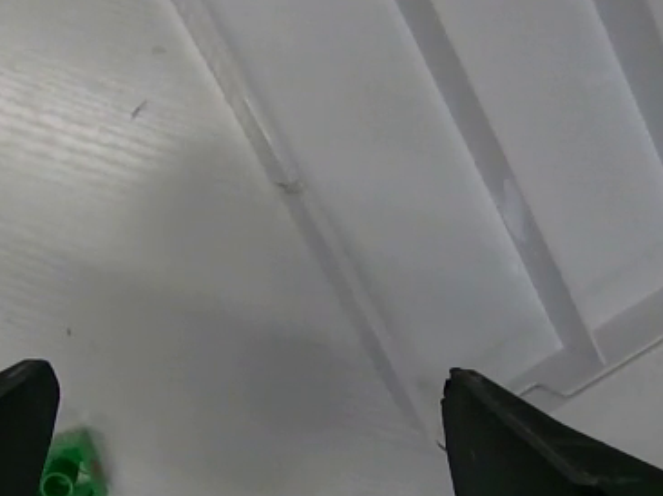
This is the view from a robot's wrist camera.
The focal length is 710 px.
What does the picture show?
Two black gripper fingers reach over a pale surface, with a green toy-like brick partly visible at the lower left and a white, tray-like divided object at the right.
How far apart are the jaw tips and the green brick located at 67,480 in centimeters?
17.8 cm
